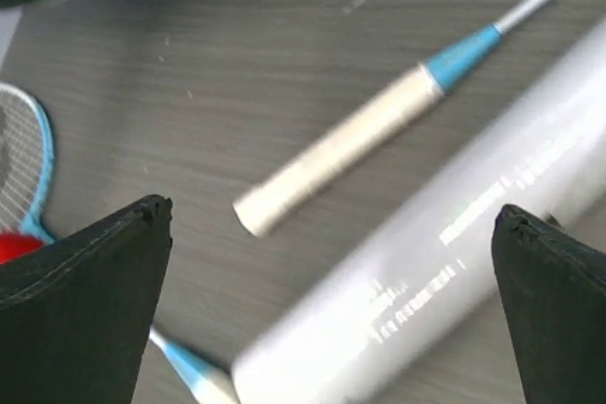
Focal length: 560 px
Which side of the racket handle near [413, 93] are the gripper jaws on in the image, right or left? Answer: left
Advancing 0.3 meters: do the gripper fingertips pass the racket handle? (Y/N) Answer: Y
